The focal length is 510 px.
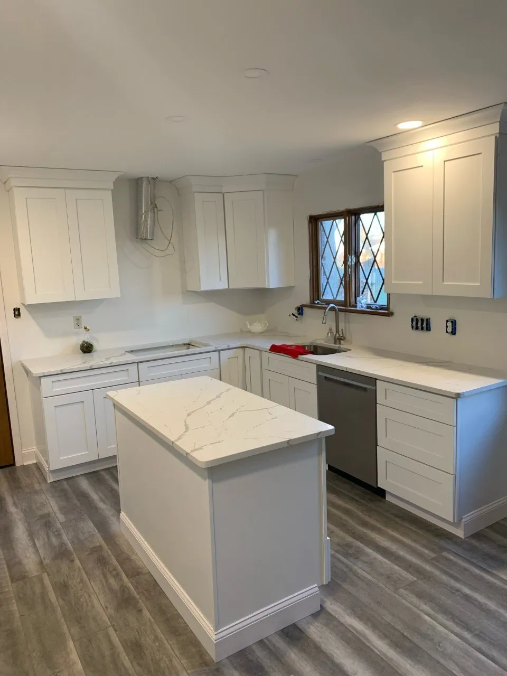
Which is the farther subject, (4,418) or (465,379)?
(4,418)

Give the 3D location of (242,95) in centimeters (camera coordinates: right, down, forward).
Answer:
(-5, -111, 231)

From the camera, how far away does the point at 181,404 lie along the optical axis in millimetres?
2633

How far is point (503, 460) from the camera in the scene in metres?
3.02

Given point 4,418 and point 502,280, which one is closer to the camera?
point 502,280

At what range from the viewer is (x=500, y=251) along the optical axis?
2809mm

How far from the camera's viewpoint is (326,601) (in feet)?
7.76

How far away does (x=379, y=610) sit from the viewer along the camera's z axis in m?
2.30

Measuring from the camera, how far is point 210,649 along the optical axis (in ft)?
6.79

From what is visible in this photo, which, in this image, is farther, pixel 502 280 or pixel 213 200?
pixel 213 200

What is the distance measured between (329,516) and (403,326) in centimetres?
147

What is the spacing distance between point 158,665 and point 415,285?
98.5 inches

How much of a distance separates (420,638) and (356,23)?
93.0 inches

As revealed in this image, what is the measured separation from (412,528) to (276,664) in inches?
50.7

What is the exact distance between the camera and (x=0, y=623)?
2316mm

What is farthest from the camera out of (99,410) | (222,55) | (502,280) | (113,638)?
(99,410)

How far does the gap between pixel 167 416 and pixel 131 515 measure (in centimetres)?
86

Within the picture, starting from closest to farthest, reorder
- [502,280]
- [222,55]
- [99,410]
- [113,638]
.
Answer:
[222,55] → [113,638] → [502,280] → [99,410]

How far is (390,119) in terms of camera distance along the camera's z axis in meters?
2.80

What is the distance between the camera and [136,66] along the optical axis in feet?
6.31

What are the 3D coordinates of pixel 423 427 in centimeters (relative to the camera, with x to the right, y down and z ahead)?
(99, 52, 293)

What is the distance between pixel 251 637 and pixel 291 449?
0.81m

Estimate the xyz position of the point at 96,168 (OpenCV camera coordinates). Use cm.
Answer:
(-117, -127, 379)
